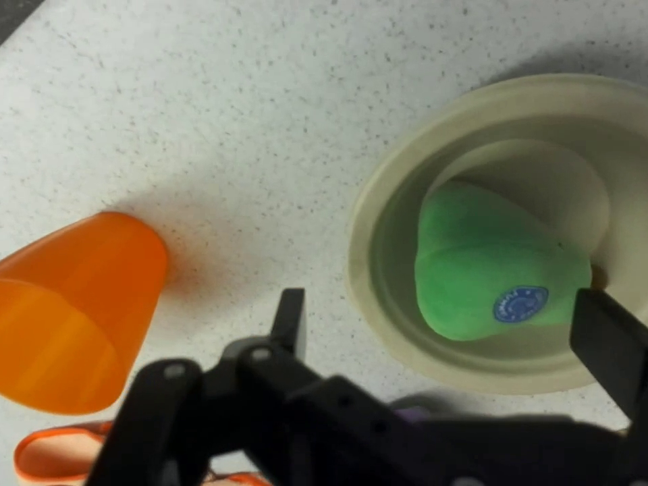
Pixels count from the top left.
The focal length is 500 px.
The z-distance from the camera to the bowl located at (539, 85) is 18.0cm.
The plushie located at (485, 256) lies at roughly 17.6cm from the camera.
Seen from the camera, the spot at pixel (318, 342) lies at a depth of 30.0cm.
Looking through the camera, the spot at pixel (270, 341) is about 12.5cm away.
